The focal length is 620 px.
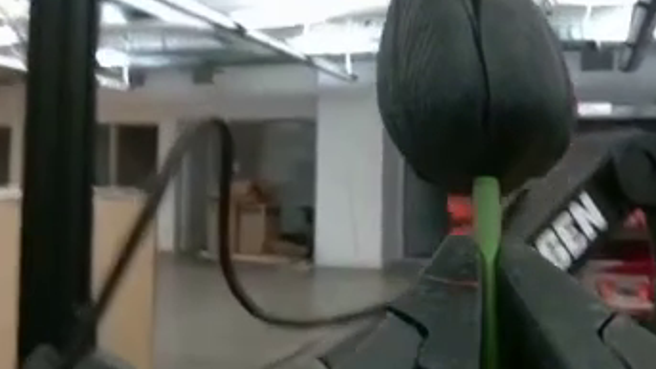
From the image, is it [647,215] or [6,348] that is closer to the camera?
[647,215]

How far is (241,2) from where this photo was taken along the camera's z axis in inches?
180.28

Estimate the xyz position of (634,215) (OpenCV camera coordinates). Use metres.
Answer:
(0.174, 0.018, 0.330)

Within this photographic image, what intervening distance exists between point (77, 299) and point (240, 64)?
15.282 feet

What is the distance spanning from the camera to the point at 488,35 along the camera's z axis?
10.2cm

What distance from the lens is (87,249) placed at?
0.430 m

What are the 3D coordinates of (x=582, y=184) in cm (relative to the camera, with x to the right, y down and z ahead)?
(12.6, 0.0, 29.1)

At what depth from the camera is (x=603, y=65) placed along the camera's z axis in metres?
4.243

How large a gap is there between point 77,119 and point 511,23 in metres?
0.374

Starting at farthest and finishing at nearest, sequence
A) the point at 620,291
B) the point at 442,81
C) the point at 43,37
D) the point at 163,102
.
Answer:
1. the point at 163,102
2. the point at 620,291
3. the point at 43,37
4. the point at 442,81

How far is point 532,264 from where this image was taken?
8.7 cm

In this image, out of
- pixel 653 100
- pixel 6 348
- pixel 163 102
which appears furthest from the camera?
pixel 163 102

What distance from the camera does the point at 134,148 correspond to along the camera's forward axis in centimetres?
480.4

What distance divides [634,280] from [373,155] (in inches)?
124.36

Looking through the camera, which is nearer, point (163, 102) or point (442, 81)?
point (442, 81)

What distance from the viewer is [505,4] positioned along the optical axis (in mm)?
105

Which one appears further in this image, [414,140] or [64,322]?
[64,322]

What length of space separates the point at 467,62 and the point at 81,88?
0.374 metres

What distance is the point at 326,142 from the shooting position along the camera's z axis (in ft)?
16.092

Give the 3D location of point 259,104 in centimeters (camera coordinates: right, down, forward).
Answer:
(-51.5, -63.2, 493.2)

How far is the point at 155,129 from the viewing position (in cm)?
479.5

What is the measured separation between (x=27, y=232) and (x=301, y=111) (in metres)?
4.528

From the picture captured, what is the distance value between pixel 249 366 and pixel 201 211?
1.595 meters
